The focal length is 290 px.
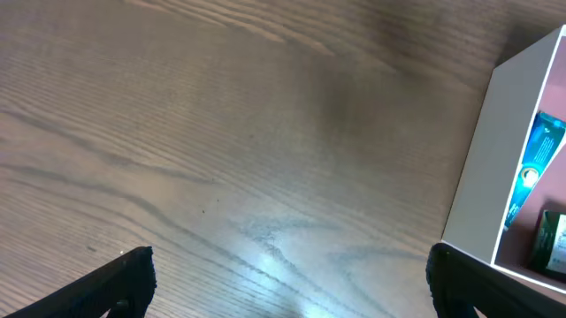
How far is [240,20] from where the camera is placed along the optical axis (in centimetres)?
34.1

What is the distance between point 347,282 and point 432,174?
147 mm

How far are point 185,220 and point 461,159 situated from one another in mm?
313

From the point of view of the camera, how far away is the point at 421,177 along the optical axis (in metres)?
0.305

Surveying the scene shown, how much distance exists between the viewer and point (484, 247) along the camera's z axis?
0.712 ft

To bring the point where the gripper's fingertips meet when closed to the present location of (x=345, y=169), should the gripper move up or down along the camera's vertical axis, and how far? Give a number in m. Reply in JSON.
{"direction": "up", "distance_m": 0.023}

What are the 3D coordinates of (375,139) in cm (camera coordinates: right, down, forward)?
(9.9, -2.2, 31.3)

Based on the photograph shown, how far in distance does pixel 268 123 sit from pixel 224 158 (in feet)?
0.215

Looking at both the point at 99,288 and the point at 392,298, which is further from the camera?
the point at 392,298

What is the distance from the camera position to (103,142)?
35.5 centimetres

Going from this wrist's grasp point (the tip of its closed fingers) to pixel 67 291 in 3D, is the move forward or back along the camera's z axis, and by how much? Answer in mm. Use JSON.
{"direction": "back", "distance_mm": 27}

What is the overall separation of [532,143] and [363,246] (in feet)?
0.628

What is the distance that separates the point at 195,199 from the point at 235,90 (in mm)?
135

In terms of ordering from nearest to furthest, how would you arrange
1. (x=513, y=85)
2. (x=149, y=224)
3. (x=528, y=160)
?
(x=513, y=85) < (x=528, y=160) < (x=149, y=224)

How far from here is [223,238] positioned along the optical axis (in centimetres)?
32.8

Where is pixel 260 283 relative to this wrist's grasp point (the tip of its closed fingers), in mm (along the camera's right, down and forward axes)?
(-26, 104, 224)

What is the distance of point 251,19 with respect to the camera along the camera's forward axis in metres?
0.339

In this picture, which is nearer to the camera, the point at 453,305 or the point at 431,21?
the point at 453,305

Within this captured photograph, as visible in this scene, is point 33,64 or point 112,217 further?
point 33,64

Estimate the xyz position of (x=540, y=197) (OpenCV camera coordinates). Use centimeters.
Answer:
(25.7, 3.8, 28.5)

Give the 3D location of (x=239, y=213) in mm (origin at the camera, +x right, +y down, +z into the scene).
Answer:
(-52, 61, 328)

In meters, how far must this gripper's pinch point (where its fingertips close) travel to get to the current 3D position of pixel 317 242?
0.230

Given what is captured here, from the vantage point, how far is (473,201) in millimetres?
256

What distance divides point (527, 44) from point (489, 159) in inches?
5.89

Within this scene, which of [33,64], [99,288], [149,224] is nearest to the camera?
[99,288]

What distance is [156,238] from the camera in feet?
1.112

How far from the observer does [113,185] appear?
1.148ft
